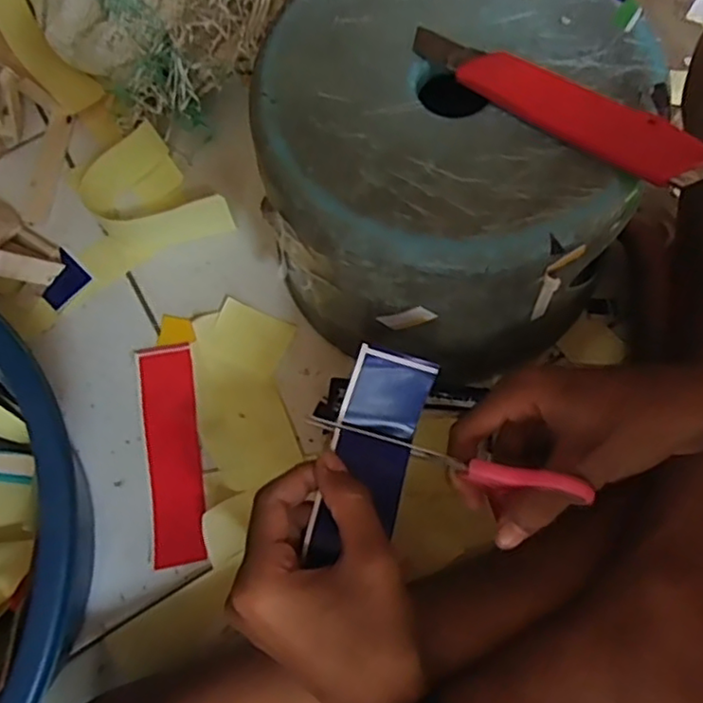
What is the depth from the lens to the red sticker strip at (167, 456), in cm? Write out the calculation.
Opposite edges: (164, 347), (181, 566)
Real span across the view ≈ 15.8 cm
Span in the image = sqrt((181 - 164)^2 + (566 - 347)^2) = 220 px
Focal length ≈ 650 px
Distance = focal length * real span / span in the image = 650 * 15.8 / 220 = 46.7 cm
